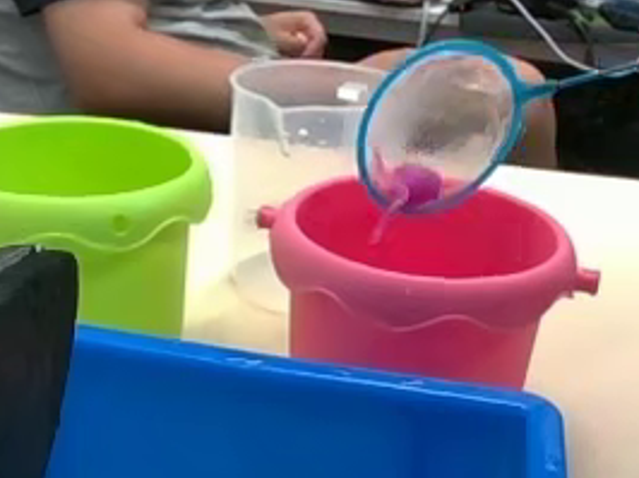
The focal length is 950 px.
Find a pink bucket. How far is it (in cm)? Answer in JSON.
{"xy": [445, 301], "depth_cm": 33.1}
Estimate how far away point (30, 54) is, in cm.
104.9
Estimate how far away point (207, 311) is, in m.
0.491
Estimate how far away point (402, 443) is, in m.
0.287
